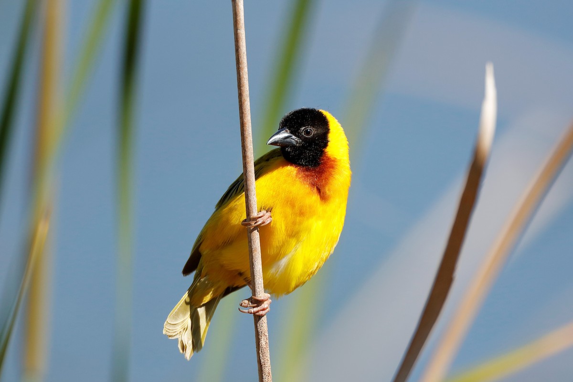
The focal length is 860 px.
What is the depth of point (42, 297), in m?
0.294
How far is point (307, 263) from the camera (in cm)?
38.7
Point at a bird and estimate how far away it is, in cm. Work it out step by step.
Position in the image: (280, 224)
Opposite edges: (178, 348), (342, 128)
Span in the image = √((342 - 178)² + (348 - 128)²) = 274 px
Physical span ≈ 12.5 cm
Depth = focal length · physical span / span in the image = 860 · 12.5 / 274 = 39.2 cm
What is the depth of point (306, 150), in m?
0.407
